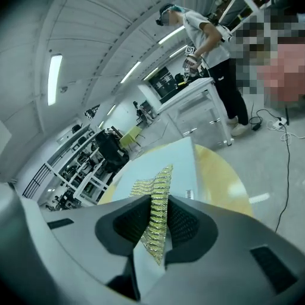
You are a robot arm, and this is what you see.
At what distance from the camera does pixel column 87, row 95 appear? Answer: 3.03 meters.
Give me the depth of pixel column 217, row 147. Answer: 1.11 meters.
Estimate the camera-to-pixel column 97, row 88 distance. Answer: 3.33 meters.
